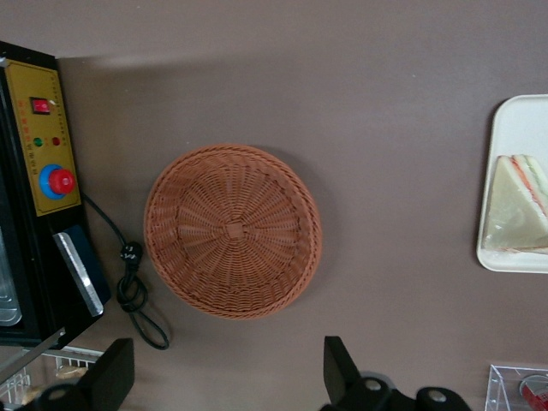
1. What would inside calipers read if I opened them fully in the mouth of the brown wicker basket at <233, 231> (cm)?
About 27 centimeters
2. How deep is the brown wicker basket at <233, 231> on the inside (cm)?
About 4 centimeters
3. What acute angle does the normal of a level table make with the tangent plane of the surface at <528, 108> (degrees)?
About 89°
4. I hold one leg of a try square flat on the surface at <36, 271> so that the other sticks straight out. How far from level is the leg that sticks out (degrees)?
About 58°
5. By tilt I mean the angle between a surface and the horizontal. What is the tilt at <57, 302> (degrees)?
About 86°
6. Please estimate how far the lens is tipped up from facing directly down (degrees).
About 15°
